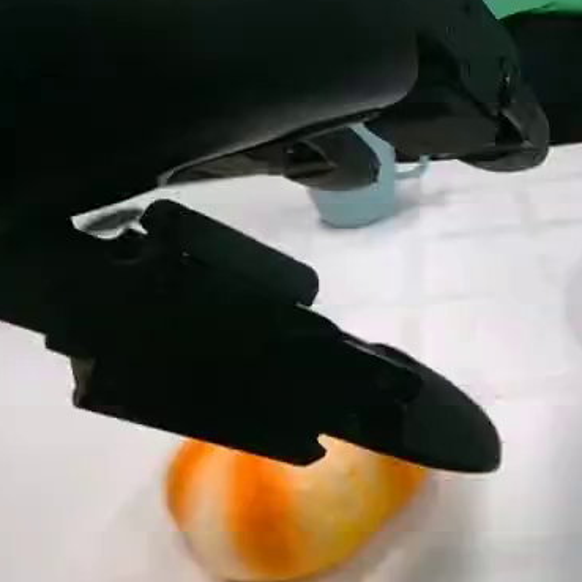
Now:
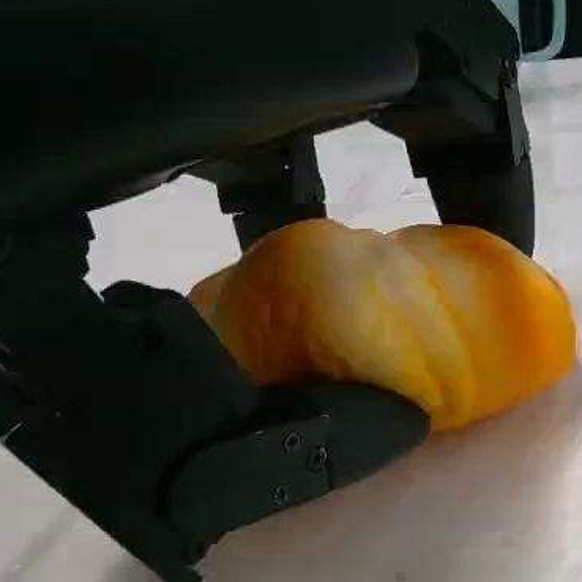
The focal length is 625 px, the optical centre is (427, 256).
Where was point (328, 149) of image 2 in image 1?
hidden
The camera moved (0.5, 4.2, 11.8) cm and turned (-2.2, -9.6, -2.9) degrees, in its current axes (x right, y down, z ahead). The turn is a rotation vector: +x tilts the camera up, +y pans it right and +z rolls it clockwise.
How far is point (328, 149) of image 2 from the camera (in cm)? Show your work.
Same point in image 1: hidden, so can't triangulate
Depth ~ 39.6 cm
